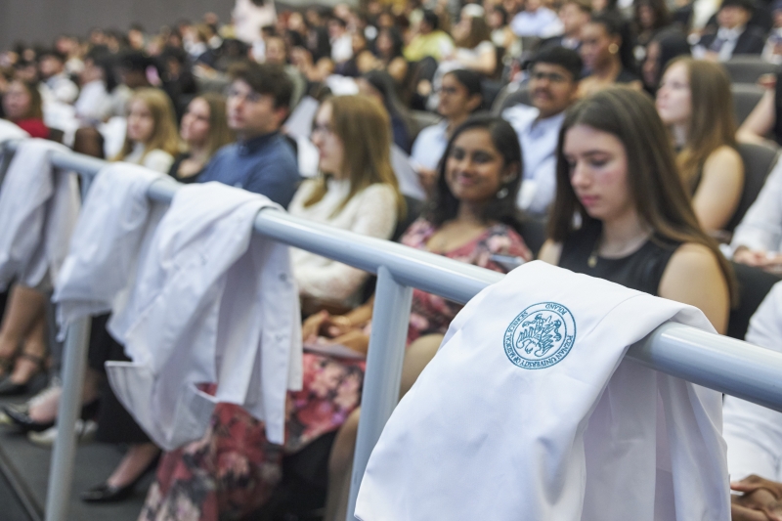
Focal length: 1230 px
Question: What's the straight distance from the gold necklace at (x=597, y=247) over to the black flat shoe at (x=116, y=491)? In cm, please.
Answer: 132 cm

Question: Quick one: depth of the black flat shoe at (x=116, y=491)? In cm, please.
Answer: 302 cm

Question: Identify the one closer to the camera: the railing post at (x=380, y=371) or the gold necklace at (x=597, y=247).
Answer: the railing post

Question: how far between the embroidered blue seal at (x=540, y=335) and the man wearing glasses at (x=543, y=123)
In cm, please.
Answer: 284 cm

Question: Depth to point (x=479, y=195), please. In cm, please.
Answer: 312 cm

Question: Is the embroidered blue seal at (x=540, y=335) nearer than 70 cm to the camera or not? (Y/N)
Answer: N

